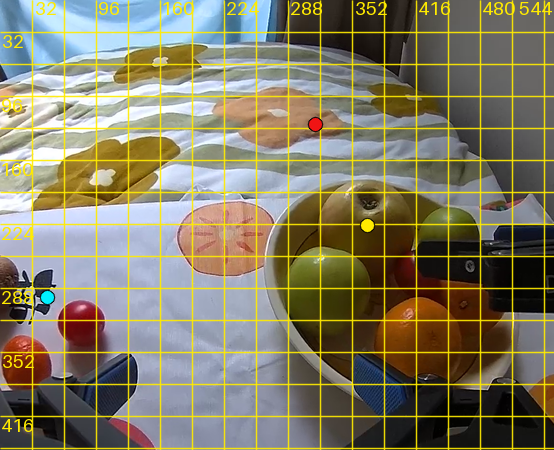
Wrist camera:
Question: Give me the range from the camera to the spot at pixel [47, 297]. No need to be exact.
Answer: Close to 24 centimeters.

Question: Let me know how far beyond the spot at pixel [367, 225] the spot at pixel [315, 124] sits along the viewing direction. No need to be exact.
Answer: Roughly 57 centimeters farther from the camera.

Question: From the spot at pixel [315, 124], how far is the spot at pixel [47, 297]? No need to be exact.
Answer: My estimate is 69 centimeters.

